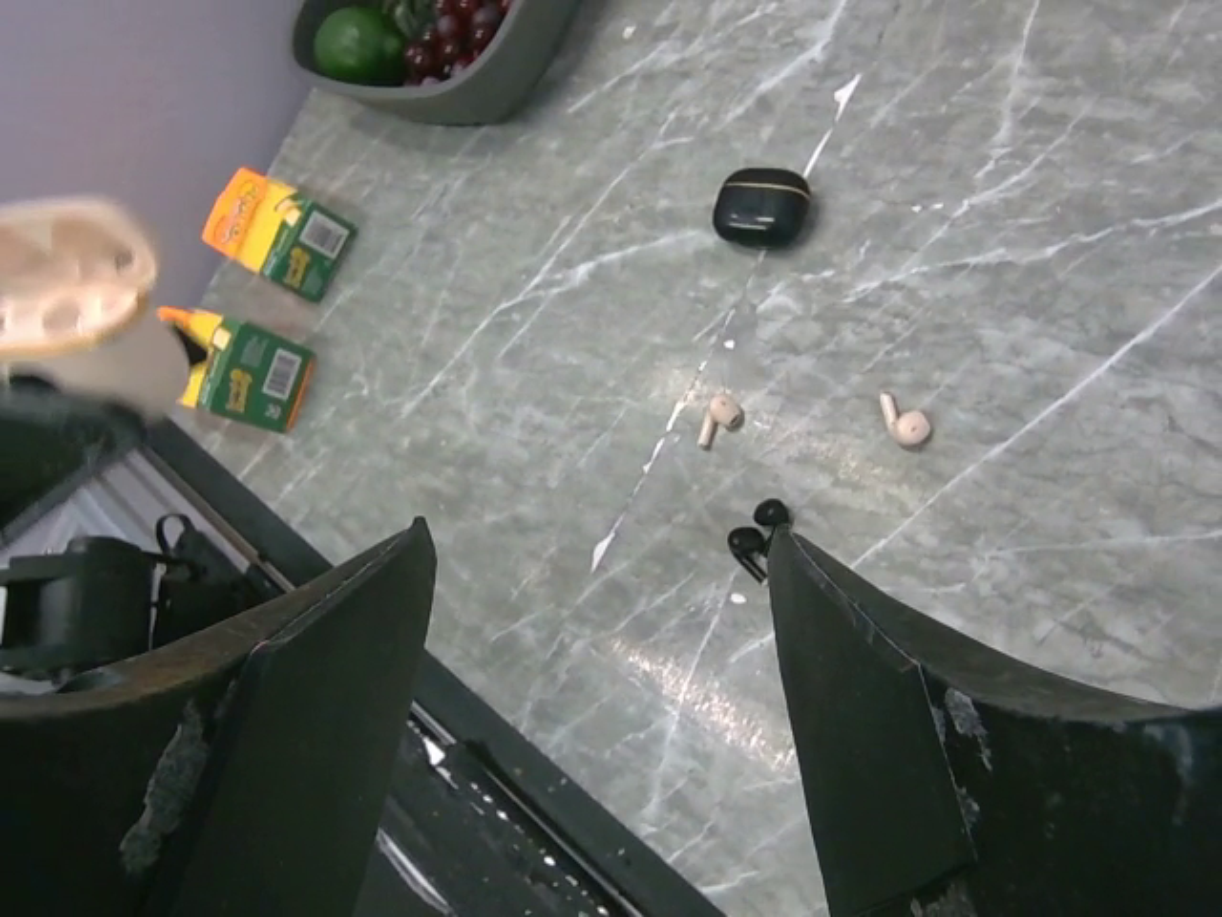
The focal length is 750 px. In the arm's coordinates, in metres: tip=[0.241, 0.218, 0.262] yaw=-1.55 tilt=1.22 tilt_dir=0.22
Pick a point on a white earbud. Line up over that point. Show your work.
White earbud: pixel (909, 428)
Going straight down, the gripper lands at: (870, 626)
Gap right in the image ≈ 0.030 m
Gap up in the image ≈ 0.090 m
Image right, in the arm's axes = (cos(yaw), sin(yaw)) = (cos(-1.55), sin(-1.55)) = (0.021, -1.000)
Image up, in the arm's axes = (-sin(yaw), cos(yaw)) = (1.000, 0.021)
Move = gap right · image right + gap up · image up = 0.030 · (0.021, -1.000) + 0.090 · (1.000, 0.021) = (0.091, -0.028) m
Target = tip + move = (0.241, 0.218) + (0.091, -0.028) = (0.332, 0.190) m
Length of the move = √(0.091² + (-0.028)²) = 0.095 m
Lined up before the move (within 0.02 m)? 0.095 ≥ 0.02, so no
